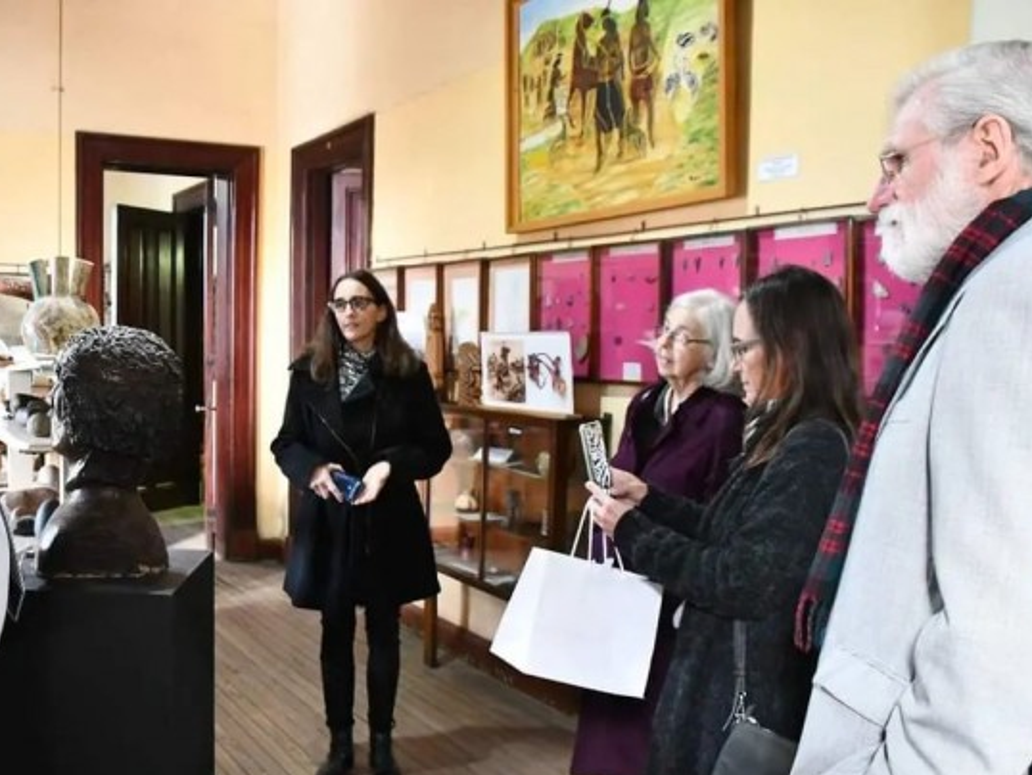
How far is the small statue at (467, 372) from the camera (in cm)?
448.8
